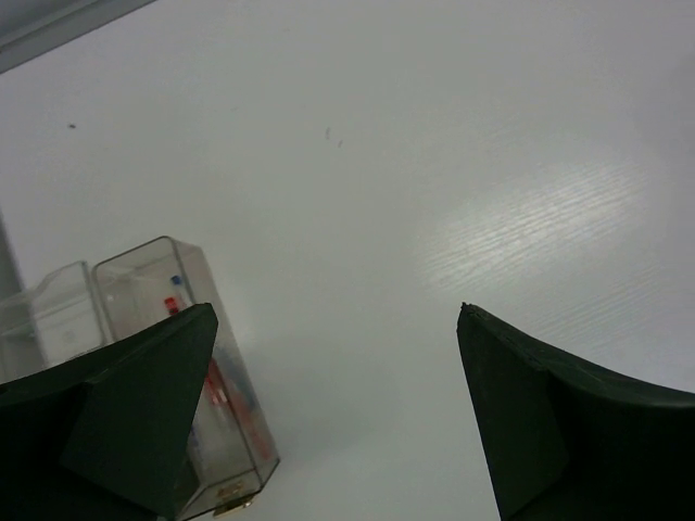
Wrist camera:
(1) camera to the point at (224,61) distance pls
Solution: It's roughly 43.7 cm from the lens.
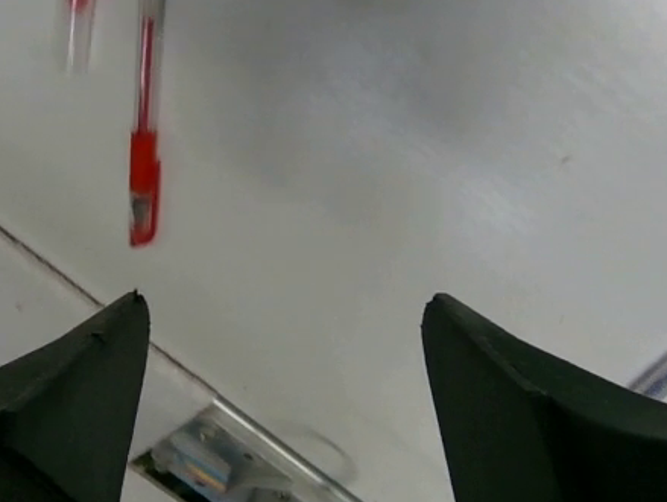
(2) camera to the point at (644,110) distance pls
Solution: It's roughly 20.1 cm from the lens.
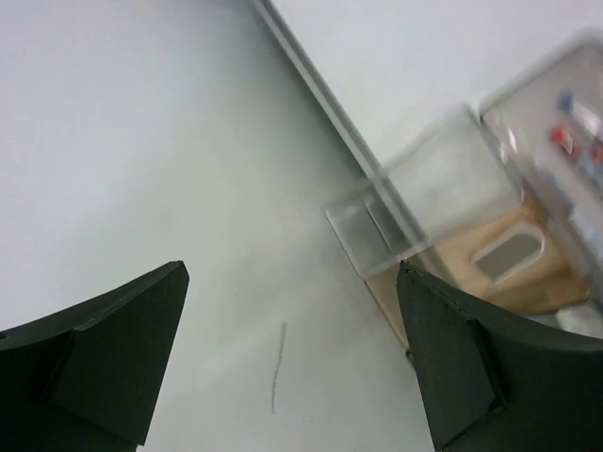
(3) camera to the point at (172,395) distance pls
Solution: It's roughly 24.4 cm from the lens.
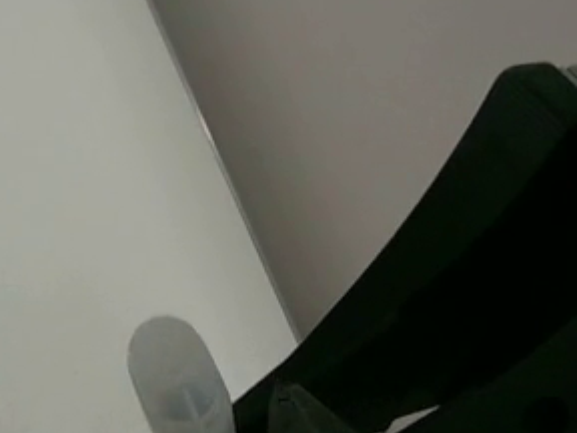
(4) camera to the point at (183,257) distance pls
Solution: It's roughly 65.9 cm from the lens.
